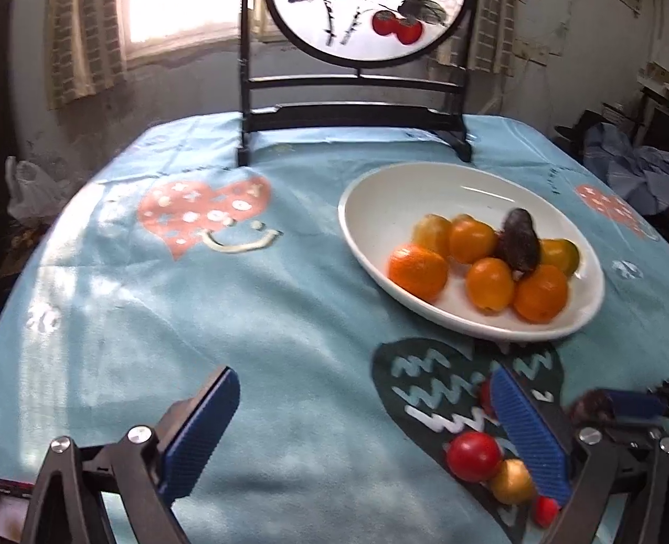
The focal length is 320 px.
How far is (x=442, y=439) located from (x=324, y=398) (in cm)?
7.5

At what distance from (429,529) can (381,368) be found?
0.351 feet

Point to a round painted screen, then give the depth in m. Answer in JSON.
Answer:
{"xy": [354, 112], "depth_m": 0.464}

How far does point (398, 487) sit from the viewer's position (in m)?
0.145

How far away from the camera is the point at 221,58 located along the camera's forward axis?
85.6 centimetres

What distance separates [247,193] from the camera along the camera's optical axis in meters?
0.355

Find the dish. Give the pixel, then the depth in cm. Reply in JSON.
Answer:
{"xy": [469, 196], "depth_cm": 35.3}

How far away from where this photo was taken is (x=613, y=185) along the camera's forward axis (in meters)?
0.752

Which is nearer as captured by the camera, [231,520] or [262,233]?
[231,520]

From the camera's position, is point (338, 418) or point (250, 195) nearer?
point (338, 418)

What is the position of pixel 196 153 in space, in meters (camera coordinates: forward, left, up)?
(0.455, 0.222, 0.187)

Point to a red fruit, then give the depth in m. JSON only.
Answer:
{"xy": [475, 456], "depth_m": 0.136}

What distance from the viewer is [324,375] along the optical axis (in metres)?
0.196

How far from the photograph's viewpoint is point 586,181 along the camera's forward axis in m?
0.417

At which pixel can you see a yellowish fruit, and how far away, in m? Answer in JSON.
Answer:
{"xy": [511, 482], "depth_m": 0.123}

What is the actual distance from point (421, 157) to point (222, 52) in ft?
2.797

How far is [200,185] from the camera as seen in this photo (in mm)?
357

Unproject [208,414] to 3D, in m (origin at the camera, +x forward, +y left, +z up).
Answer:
(0.088, 0.040, -0.043)

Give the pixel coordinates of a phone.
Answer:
(10, 500)

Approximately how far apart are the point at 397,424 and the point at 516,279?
138mm

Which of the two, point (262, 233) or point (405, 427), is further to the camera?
point (262, 233)

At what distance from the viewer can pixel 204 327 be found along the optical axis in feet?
0.716
